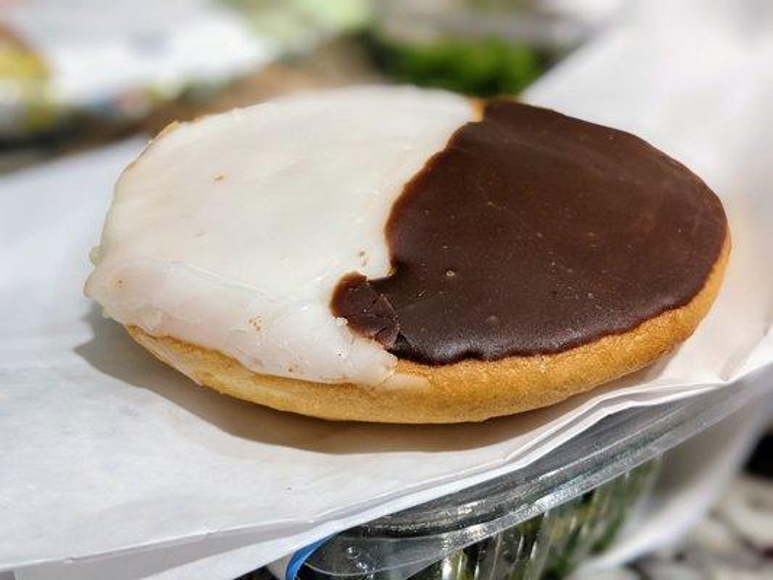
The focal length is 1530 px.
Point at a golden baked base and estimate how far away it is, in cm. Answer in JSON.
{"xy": [450, 380], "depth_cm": 22.2}
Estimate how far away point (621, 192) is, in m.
0.248
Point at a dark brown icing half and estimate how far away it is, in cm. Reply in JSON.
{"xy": [534, 241], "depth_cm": 23.5}
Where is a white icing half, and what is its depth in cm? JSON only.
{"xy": [269, 226], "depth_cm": 23.6}
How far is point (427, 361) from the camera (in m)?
0.222
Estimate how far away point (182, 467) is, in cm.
22.7
